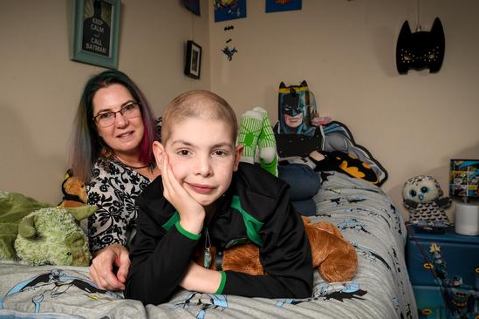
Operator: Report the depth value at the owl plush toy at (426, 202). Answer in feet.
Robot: around 6.4 ft
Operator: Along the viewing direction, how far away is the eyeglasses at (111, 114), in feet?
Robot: around 4.0 ft
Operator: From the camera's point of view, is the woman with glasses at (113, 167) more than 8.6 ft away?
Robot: no
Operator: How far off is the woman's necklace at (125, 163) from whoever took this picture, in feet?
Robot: around 4.3 ft
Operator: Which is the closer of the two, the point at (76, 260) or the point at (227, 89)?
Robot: the point at (76, 260)
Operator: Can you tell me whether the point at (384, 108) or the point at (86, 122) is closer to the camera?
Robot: the point at (86, 122)
